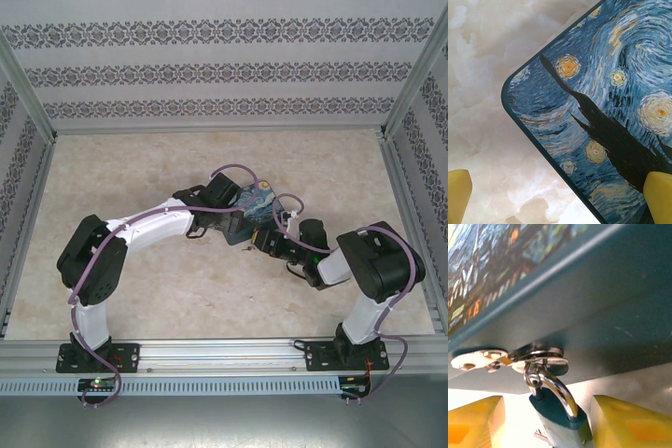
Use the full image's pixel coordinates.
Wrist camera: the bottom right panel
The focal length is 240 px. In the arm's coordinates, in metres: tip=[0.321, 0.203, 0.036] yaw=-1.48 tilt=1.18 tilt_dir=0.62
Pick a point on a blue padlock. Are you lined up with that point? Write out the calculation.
Blue padlock: pixel (563, 429)
Where the gripper would land, going straight down: (549, 407)
Error right in the image: about 0.010 m
Error up in the image: about -0.008 m
Image right, in the arm's axes = (cos(yaw), sin(yaw)) = (cos(-1.48), sin(-1.48)) = (0.091, -0.996)
Image up, in the arm's axes = (-sin(yaw), cos(yaw)) = (0.996, 0.091)
Move = error right * image right + error up * image up = 0.010 * (0.091, -0.996) + (-0.008) * (0.996, 0.091) = (-0.007, -0.011) m
Goal = tip + move = (0.321, 0.203) + (-0.007, -0.011) = (0.314, 0.192) m
Distance to move = sqrt((-0.007)^2 + (-0.011)^2) = 0.013 m
Lined up (within 0.02 m)? 0.013 < 0.02, so yes
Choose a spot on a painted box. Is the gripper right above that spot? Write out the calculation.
Painted box: pixel (646, 289)
Where the gripper would land, going straight down: (549, 407)
Error right in the image: about 0.060 m
Error up in the image: about 0.012 m
Image right, in the arm's axes = (cos(yaw), sin(yaw)) = (cos(-1.48), sin(-1.48)) = (0.091, -0.996)
Image up, in the arm's axes = (-sin(yaw), cos(yaw)) = (0.996, 0.091)
Move = error right * image right + error up * image up = 0.060 * (0.091, -0.996) + 0.012 * (0.996, 0.091) = (0.017, -0.059) m
Goal = tip + move = (0.321, 0.203) + (0.017, -0.059) = (0.338, 0.144) m
Distance to move = sqrt(0.017^2 + (-0.059)^2) = 0.061 m
Lined up (within 0.02 m)? 0.061 >= 0.02, so no
